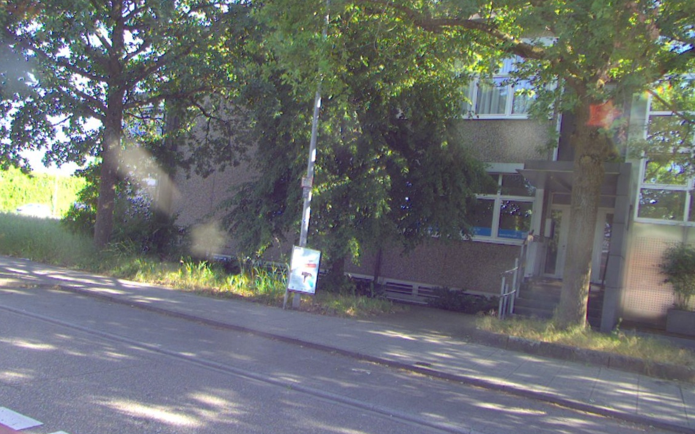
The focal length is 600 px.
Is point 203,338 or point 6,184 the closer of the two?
point 203,338

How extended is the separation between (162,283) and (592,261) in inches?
345

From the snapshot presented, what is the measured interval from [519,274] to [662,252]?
4.14 metres

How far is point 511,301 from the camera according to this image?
1581 cm

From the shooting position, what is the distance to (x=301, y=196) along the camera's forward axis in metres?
14.2

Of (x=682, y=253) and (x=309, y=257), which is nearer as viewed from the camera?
(x=309, y=257)

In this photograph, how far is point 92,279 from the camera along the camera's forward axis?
1271 centimetres

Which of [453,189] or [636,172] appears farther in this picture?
[636,172]

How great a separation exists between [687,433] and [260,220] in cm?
975

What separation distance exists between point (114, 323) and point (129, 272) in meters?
5.45

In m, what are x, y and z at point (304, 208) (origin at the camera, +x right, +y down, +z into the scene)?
(-0.90, -0.16, 12.39)

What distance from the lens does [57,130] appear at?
18155mm

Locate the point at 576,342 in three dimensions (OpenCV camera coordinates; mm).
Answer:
(3752, 2003, 10390)

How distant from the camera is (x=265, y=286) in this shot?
1277 cm

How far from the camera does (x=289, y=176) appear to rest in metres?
14.7

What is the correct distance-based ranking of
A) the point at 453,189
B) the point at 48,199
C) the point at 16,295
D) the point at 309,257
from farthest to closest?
the point at 48,199
the point at 453,189
the point at 309,257
the point at 16,295

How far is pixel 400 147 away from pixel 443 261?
16.4 feet

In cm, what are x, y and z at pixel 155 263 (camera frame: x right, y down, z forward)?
(-501, 116, 1524)

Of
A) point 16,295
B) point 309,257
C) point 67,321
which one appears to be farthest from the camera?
point 309,257

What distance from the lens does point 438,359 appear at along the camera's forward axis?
8919 millimetres

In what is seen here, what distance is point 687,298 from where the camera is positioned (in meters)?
15.1

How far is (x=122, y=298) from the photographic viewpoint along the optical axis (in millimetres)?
10860

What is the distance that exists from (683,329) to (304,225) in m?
9.21
